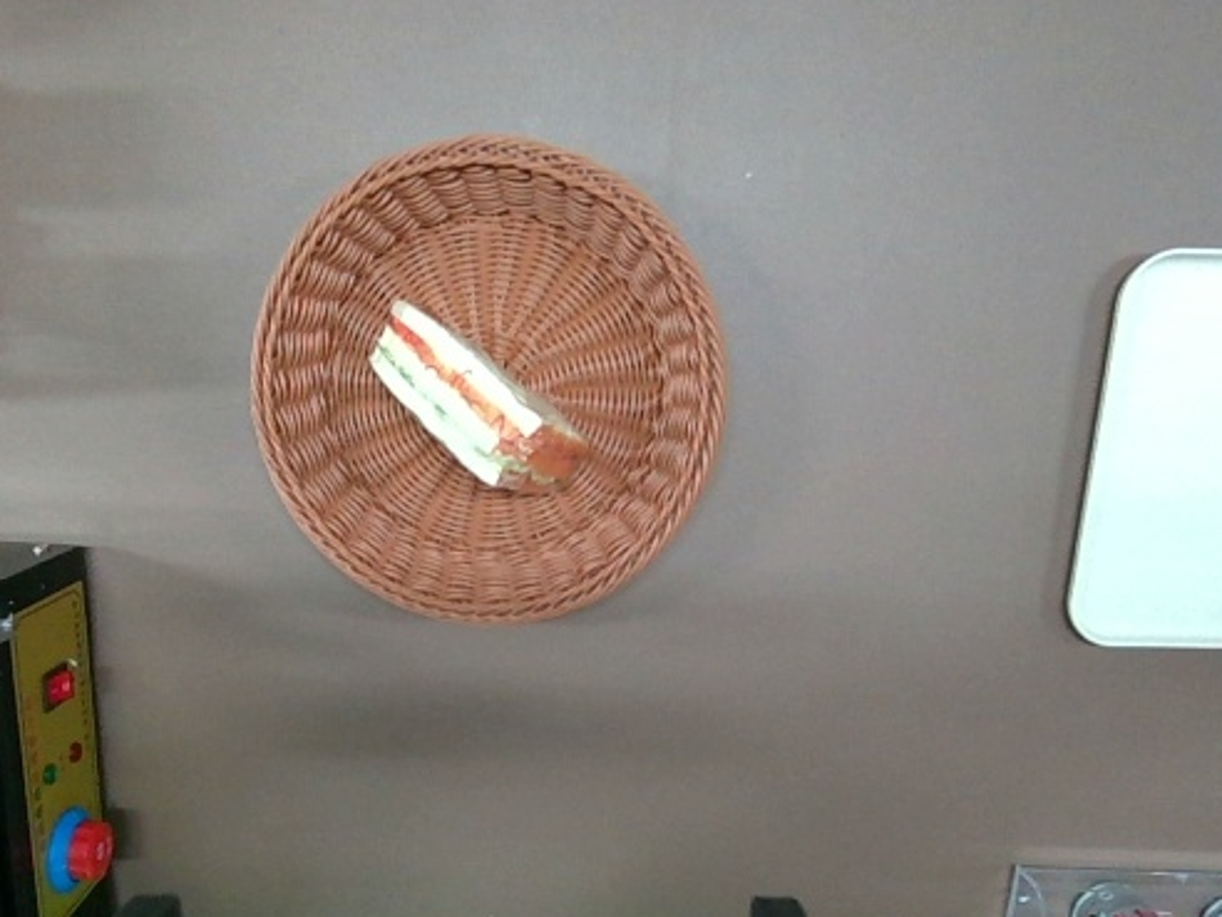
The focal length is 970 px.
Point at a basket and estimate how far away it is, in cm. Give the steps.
Position in the image: (490, 592)
Opposite edges: (489, 137), (489, 620)
Size in pixels = 620 - 137 = 483 px
Physical size ~ 29.2 cm
Distance = focal length * physical size / size in pixels = 970 * 29.2 / 483 = 58.6 cm
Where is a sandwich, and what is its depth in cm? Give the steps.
Position in the image: (480, 401)
Opposite edges: (378, 337), (560, 479)
Size in pixels = sqrt((560 - 378)**2 + (479 - 337)**2) = 231 px
Physical size ~ 14.2 cm
Distance = focal length * physical size / size in pixels = 970 * 14.2 / 231 = 59.6 cm
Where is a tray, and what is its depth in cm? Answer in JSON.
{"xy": [1213, 456], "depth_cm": 65.0}
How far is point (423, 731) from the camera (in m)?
0.712
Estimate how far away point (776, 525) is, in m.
0.668
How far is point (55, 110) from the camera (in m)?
0.604
